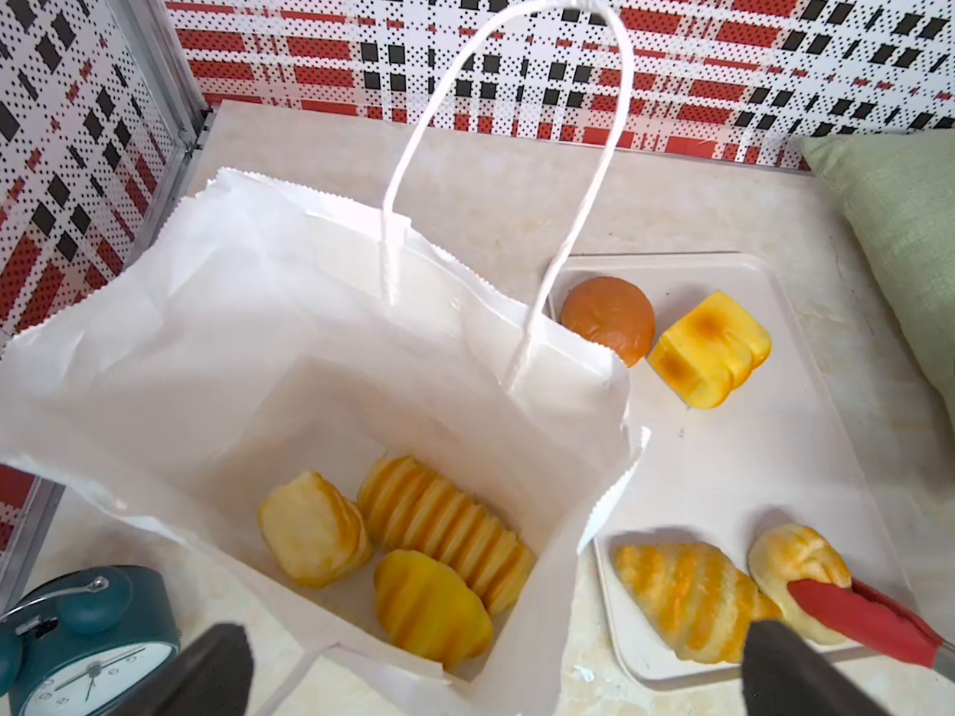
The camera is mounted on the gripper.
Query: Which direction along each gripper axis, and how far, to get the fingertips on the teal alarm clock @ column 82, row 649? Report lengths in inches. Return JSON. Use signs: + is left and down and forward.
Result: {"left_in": 9.2, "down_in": 7.2, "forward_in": 5.1}
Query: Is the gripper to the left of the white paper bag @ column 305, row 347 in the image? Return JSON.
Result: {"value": false}
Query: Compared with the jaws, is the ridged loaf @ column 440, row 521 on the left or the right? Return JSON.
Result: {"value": "left"}
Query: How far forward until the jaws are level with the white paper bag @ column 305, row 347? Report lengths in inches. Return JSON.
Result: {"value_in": 9.6}
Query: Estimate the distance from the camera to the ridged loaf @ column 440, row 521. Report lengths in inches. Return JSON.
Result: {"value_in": 15.3}
